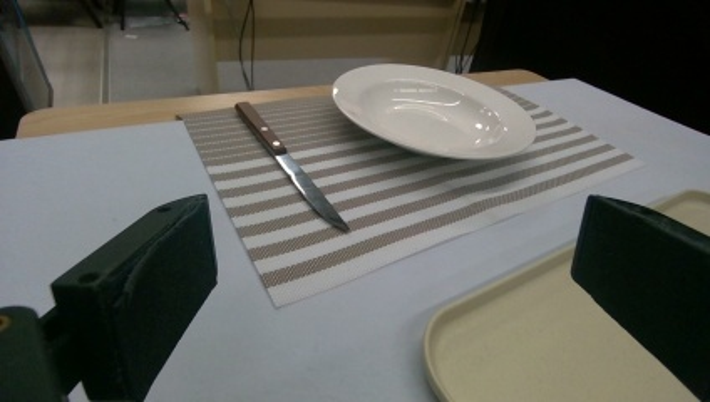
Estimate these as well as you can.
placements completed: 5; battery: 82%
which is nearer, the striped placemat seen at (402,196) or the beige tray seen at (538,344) The beige tray
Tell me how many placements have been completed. 5 placements have been completed.
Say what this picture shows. A knife and a white plate rest on a striped placemat on a table, with a beige tray nearby and dark gripper fingers in the foreground.
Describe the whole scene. A light-coloured table holds a brown and white striped placemat with a wooden-handled knife and a shiny white plate on it. Part of a beige tray is at the lower right, and two dark gripper fingers come in from the sides. Behind the table there are some dark cables and a pale floor.
